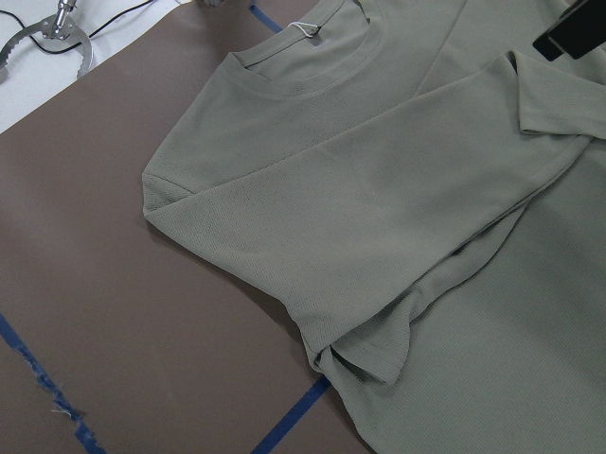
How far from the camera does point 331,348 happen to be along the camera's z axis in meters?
0.362

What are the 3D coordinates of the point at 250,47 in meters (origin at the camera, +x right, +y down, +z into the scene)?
(-0.059, -0.201, 0.487)

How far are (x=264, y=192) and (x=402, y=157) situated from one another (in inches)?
5.49

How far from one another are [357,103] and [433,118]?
79mm

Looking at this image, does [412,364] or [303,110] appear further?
[303,110]

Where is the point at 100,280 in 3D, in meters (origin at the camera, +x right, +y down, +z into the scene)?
(-0.178, 0.045, 0.386)

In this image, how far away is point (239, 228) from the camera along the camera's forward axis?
404 millimetres

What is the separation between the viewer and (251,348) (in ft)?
1.192

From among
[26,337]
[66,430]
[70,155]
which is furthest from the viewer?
[70,155]

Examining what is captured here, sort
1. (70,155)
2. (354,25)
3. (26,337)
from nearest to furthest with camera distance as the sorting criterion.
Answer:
(26,337), (70,155), (354,25)

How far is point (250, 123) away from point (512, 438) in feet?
1.183

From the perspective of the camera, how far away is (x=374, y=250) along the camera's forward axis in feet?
1.293

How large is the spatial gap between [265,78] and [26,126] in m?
0.250

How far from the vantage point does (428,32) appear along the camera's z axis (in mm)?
494

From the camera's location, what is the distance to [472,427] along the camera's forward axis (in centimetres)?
33.8

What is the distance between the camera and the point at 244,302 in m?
0.378

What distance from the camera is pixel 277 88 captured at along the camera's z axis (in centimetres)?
46.5

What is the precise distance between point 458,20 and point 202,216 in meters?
0.364

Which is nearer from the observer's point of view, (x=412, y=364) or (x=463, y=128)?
(x=412, y=364)

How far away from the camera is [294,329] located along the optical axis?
1.216ft

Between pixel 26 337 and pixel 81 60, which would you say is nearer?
pixel 26 337

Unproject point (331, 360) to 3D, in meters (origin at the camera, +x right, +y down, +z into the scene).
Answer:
(0.022, 0.104, 0.349)

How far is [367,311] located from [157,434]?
19.1 centimetres
